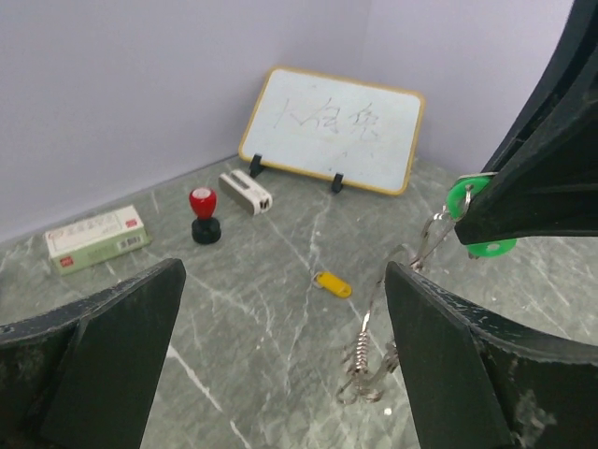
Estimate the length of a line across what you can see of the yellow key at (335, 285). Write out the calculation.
True size ≈ 5.0 cm
Endpoints: (316, 275), (351, 293)
Apparent size = √((351 − 316)² + (293 − 275)²) = 39 px
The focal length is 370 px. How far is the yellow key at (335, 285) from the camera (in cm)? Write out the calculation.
Depth = focal length × true size / apparent size = 370 × 5.0 / 39 = 47.4 cm
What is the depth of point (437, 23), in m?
0.684
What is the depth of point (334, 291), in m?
0.458
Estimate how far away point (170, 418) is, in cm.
33.1
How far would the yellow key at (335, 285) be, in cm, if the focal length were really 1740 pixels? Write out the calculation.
Depth = focal length × true size / apparent size = 1740 × 5.0 / 39 = 223.1 cm
